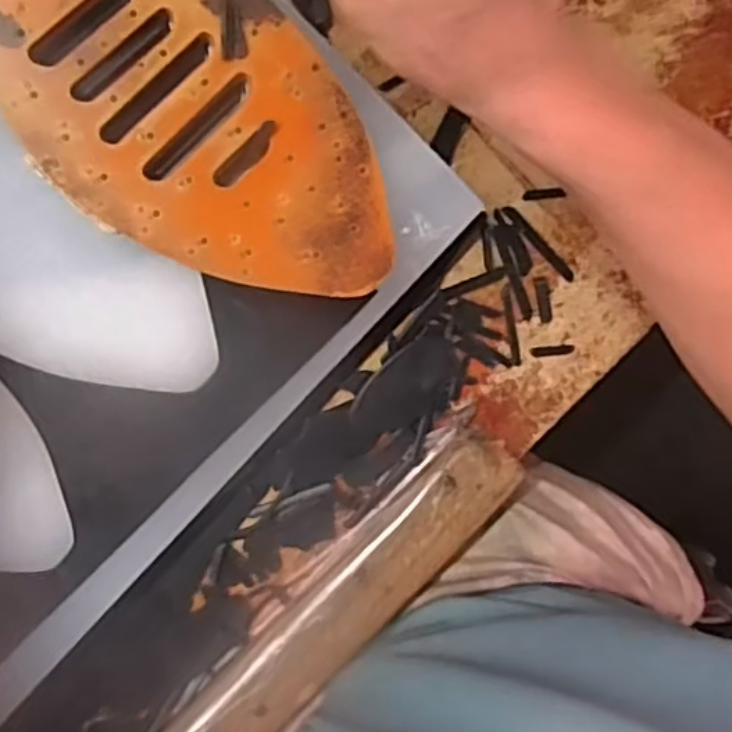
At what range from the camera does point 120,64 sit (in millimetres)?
282

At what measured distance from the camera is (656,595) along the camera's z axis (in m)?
0.465

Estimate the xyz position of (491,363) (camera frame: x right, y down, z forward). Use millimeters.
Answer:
(57, -2, 401)

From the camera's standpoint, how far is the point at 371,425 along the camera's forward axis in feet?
1.252

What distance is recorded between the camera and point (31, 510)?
0.315 meters

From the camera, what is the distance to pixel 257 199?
30.2 centimetres

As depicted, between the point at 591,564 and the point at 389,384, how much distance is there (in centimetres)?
15.8

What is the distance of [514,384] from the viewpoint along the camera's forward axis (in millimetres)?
405

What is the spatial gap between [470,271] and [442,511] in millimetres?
112

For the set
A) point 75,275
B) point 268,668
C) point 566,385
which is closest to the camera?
point 75,275

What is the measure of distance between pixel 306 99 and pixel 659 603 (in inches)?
12.94

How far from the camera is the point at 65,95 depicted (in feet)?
0.906

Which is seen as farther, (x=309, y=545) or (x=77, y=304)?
(x=309, y=545)

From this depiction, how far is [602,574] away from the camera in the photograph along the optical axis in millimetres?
454

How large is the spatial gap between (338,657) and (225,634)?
5.4cm

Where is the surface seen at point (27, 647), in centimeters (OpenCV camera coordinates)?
(-14.4, 11.9, 32.8)

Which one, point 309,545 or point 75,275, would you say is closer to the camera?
point 75,275

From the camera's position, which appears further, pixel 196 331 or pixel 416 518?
pixel 416 518

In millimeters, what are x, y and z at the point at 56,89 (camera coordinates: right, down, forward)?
(-113, -101, 275)

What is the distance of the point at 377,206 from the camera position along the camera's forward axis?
1.024ft

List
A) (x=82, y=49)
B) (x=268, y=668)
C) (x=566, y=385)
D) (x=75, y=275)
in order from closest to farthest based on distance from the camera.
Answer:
1. (x=82, y=49)
2. (x=75, y=275)
3. (x=268, y=668)
4. (x=566, y=385)

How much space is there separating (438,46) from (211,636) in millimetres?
282

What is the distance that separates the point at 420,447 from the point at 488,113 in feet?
0.533
